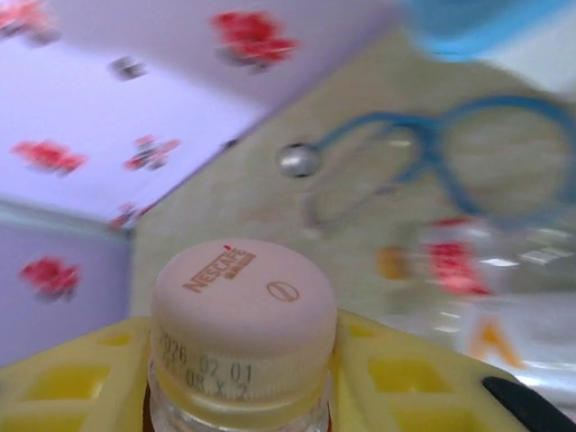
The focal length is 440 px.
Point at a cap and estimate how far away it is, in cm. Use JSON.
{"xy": [245, 309], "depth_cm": 7.2}
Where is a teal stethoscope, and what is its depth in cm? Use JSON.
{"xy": [300, 159], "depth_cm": 55.8}
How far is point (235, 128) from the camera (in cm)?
71.7
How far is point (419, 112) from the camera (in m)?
0.458
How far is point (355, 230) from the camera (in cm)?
48.4
